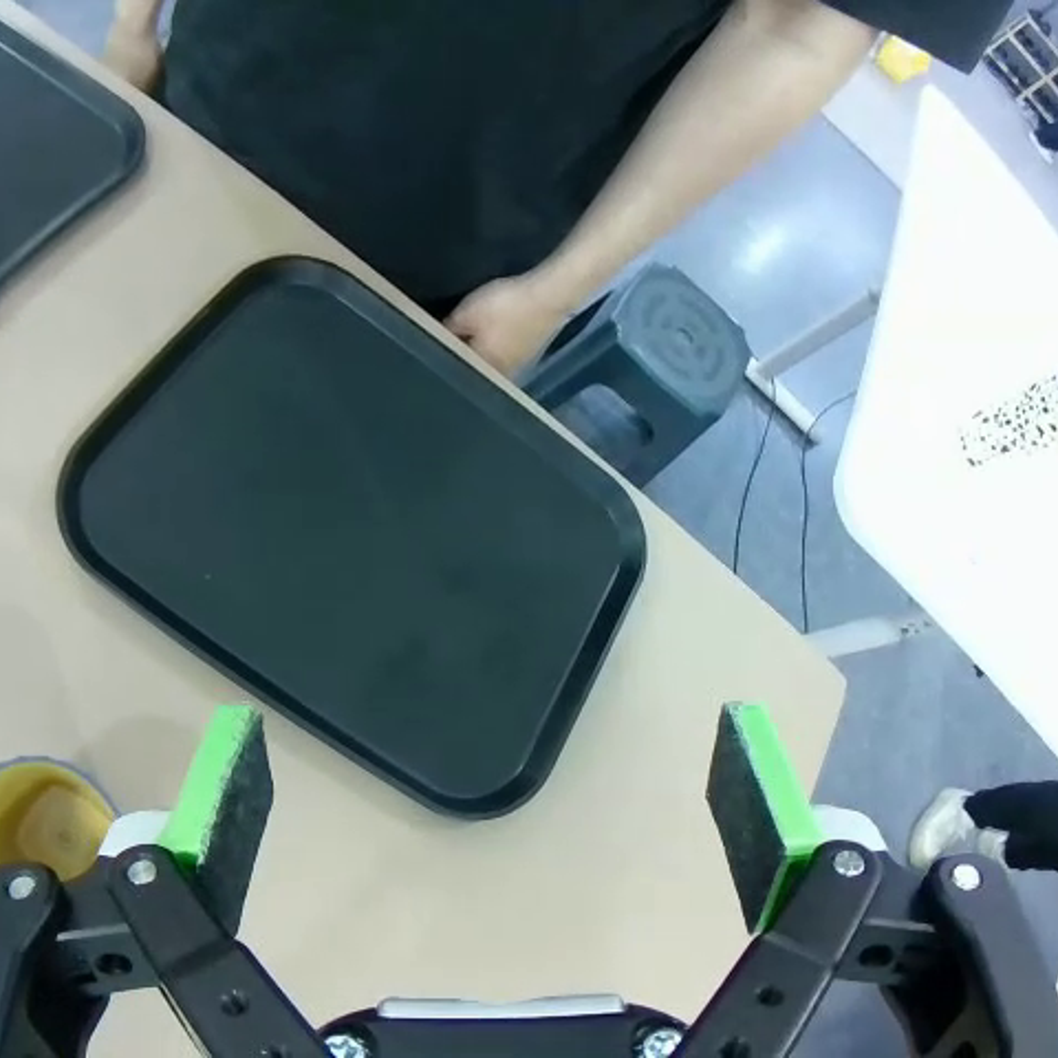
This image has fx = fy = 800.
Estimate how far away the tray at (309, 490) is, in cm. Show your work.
True size: about 34.6 cm
Edge pixels: (145, 368), (582, 696)
Size in pixels = sqrt((582 - 145)^2 + (696 - 368)^2) = 546 px
Depth = focal length * true size / size in pixels = 800 * 34.6 / 546 = 50.7 cm
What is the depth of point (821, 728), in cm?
62.0
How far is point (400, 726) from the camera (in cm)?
46.0
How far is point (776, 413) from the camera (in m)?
2.04
